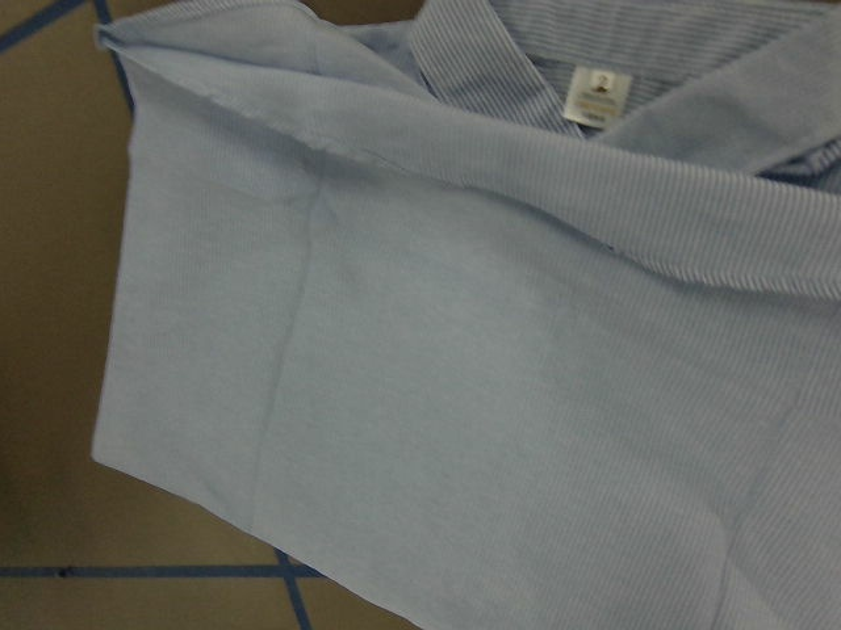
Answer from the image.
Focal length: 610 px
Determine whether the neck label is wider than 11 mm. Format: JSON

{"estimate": true}

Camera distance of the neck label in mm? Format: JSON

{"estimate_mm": 246}

